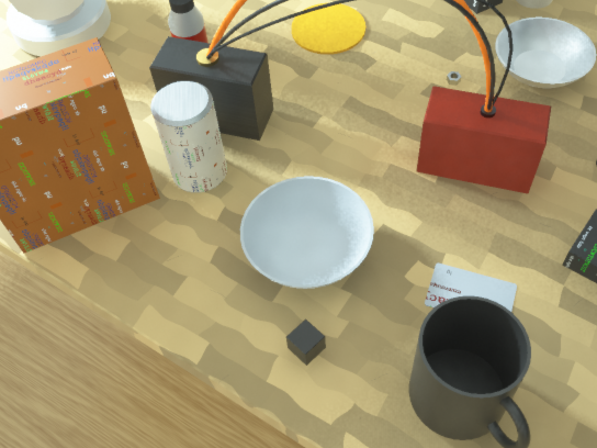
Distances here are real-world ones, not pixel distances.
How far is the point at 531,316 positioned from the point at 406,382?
0.487 ft

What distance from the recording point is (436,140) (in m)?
0.77

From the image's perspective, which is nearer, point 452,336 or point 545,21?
point 452,336

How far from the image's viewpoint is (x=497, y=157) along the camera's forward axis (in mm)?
761

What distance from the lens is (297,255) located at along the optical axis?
761 millimetres

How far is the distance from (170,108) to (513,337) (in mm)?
409

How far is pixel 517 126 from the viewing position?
0.74 meters

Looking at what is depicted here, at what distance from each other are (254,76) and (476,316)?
36.5 cm

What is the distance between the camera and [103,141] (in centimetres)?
71.4

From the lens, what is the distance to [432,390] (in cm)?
58.5

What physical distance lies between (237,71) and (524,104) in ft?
1.05

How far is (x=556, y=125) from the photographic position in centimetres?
85.2

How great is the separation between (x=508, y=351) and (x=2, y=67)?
2.496ft

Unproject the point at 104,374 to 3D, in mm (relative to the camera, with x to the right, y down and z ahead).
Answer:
(-443, 345, 1599)

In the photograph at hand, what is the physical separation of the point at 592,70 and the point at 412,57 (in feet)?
0.76

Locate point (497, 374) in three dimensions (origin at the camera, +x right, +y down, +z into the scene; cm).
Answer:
(19.2, 14.5, 67.2)

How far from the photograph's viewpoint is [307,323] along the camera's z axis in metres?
0.69

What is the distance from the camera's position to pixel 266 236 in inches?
30.20

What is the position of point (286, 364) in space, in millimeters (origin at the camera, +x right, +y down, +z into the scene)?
(-11, 139, 695)
